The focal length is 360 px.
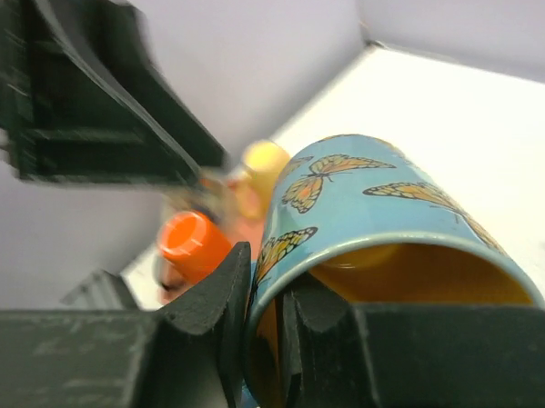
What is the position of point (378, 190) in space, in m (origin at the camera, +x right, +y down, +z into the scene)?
(0.033, -0.004, 0.112)

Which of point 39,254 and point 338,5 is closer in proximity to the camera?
point 39,254

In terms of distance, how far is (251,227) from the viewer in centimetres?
58.4

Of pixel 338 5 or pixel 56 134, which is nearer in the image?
pixel 56 134

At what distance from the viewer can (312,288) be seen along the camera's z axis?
0.094 m

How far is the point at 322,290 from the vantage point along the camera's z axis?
0.094 metres

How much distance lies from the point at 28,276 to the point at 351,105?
0.654m

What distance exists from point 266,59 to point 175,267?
0.422 meters

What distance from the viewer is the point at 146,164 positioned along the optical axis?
17.7 centimetres

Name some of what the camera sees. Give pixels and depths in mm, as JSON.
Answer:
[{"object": "mug", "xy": [380, 199], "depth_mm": 106}]

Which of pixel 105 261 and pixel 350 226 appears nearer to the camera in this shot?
pixel 350 226

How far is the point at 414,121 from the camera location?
610 mm

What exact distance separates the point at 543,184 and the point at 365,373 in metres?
0.554

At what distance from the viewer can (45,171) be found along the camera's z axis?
0.563 ft

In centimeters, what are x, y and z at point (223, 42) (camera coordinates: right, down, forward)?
(-8.4, -27.8, 61.3)

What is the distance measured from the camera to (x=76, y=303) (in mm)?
648

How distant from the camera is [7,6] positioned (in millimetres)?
147

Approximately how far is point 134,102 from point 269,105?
0.586 metres
